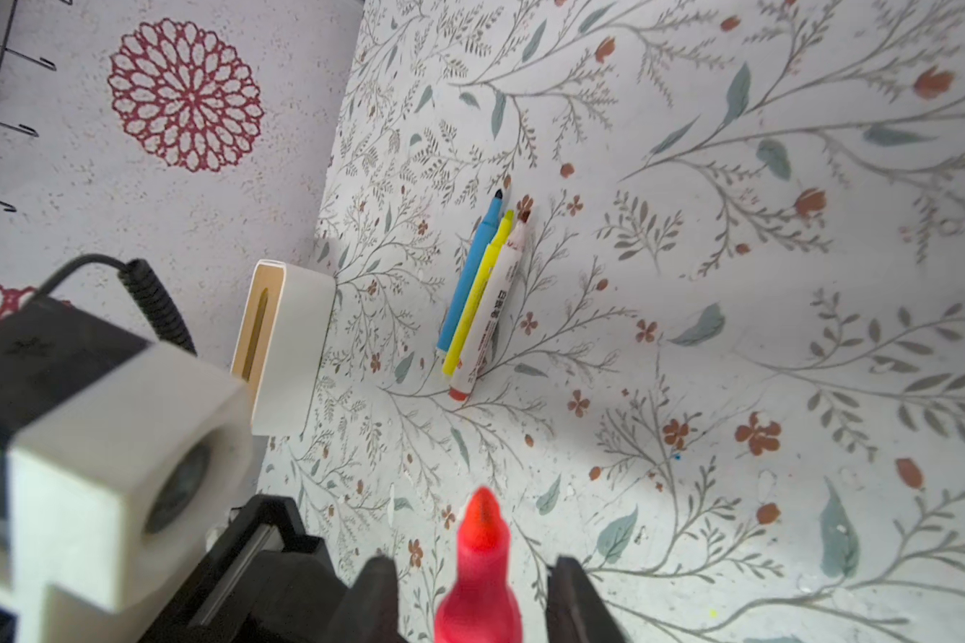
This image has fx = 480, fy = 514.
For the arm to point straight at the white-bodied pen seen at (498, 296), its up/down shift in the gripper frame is 5.4 cm down.
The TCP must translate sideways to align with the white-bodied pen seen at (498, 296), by 2.0 cm right.
